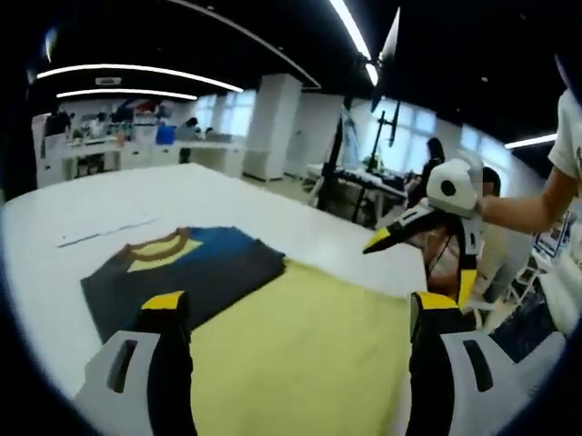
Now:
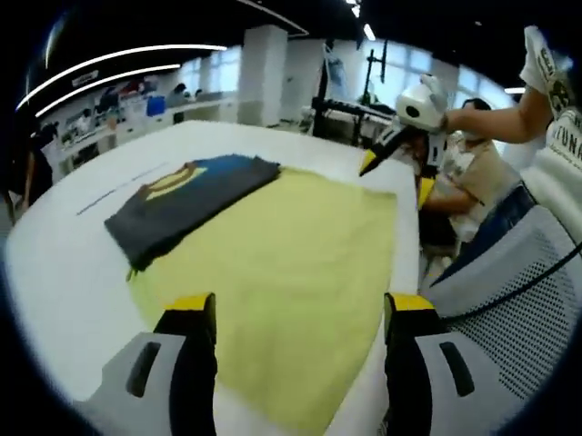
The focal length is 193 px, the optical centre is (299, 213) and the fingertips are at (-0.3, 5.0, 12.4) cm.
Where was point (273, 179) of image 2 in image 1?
[276, 276]
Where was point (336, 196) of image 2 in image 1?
[345, 306]
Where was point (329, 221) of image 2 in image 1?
[337, 342]
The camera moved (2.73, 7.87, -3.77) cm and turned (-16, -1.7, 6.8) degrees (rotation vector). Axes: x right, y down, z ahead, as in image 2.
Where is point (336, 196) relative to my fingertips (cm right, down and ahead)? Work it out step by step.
Match in image 1: (345, 306)
Lens distortion: too large to triangulate
Estimated depth ≈ 32.0 cm
Right of the camera = (x - centre x) · depth / focal length = (336 - 299) · 32.0 / 193 = 6.1 cm
Down from the camera = (y - centre y) · depth / focal length = (196 - 213) · 32.0 / 193 = -2.8 cm
Offset = (right, down, depth) - fingertips = (6.1, -2.8, 32.0) - (-0.3, 5.0, 12.4) = (6.4, -7.8, 19.6) cm
Would the fingertips close on that exact spot? no
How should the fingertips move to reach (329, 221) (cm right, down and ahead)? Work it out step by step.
Match in image 1: (337, 342)
Lens distortion: too large to triangulate
Estimated depth ≈ 26.4 cm
Right of the camera = (x - centre x) · depth / focal length = (329 - 299) · 26.4 / 193 = 4.1 cm
Down from the camera = (y - centre y) · depth / focal length = (221 - 213) · 26.4 / 193 = 1.1 cm
Offset = (right, down, depth) - fingertips = (4.1, 1.1, 26.4) - (-0.3, 5.0, 12.4) = (4.4, -3.9, 14.0) cm
Would the fingertips close on that exact spot? no
